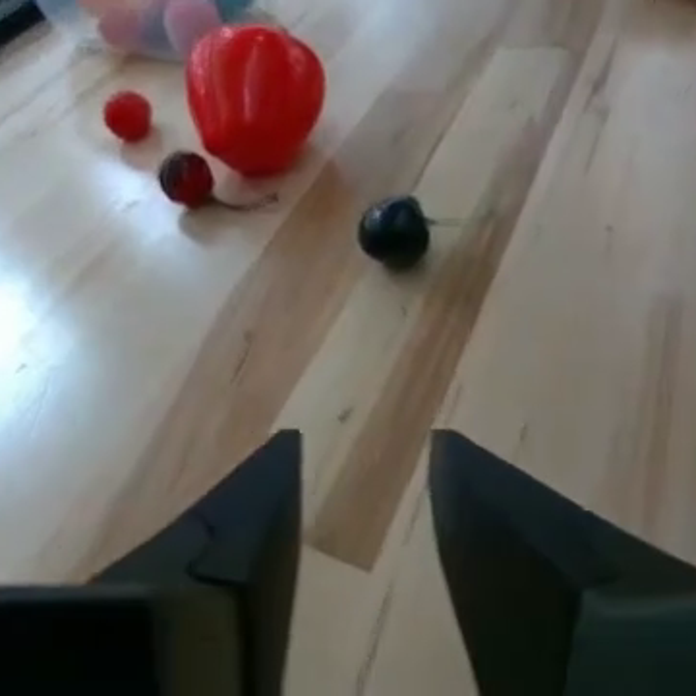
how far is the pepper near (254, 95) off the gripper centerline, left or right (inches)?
left: 1.4 in

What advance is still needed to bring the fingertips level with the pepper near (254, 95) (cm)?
around 17.2 cm

